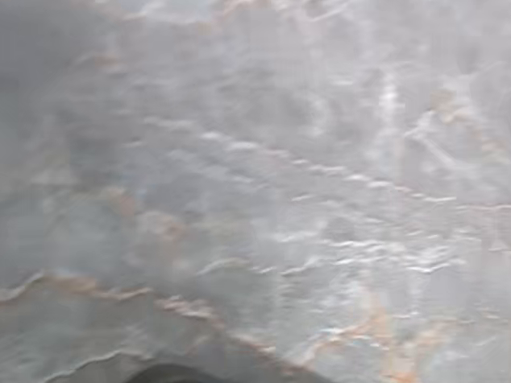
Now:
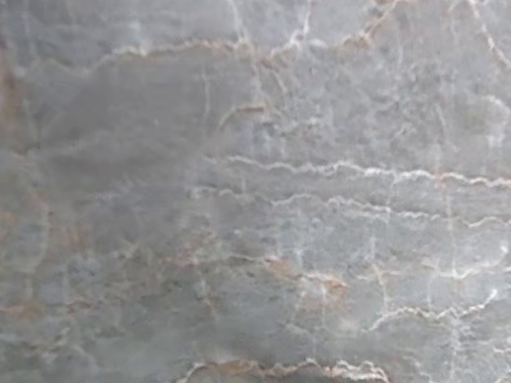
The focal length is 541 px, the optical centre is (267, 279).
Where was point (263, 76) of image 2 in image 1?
[117, 34]
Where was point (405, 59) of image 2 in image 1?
[242, 50]
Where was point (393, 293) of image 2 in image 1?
[224, 243]
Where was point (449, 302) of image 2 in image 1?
[273, 261]
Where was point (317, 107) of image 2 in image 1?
[164, 71]
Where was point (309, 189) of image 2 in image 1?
[153, 138]
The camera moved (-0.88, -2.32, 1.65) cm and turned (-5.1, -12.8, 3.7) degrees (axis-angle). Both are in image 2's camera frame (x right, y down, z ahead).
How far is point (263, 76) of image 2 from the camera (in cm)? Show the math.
In image 1: (117, 34)
Lens distortion: small, but non-square pixels can throw off triangulation
Depth ≈ 9.8 cm
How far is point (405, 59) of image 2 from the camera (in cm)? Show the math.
In image 1: (242, 50)
Lens distortion: small, but non-square pixels can throw off triangulation
Depth ≈ 11.0 cm
